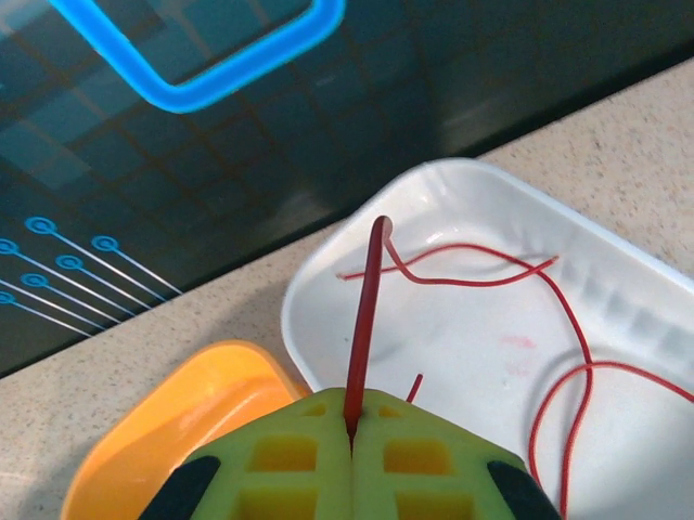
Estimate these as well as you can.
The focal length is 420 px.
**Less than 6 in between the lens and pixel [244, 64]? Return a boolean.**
false

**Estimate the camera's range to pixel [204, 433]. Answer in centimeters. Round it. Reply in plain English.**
Relative to the camera, pixel [204, 433] sits at a depth of 30 cm.

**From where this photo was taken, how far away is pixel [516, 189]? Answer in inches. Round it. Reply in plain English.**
Pixel [516, 189] appears at a camera distance of 9 in.

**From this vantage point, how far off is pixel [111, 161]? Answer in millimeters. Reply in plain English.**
The depth of pixel [111, 161] is 275 mm.

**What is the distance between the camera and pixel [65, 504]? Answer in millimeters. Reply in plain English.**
The depth of pixel [65, 504] is 247 mm.

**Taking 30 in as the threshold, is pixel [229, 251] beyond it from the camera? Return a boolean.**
false

